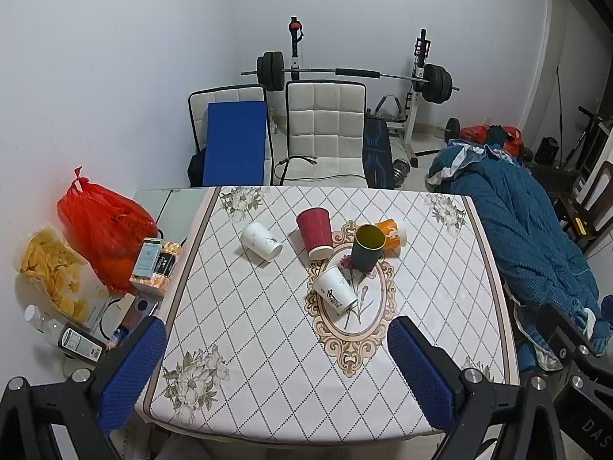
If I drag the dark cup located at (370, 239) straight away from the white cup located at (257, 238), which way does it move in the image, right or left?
right
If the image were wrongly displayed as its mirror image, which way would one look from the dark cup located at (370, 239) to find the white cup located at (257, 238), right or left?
right
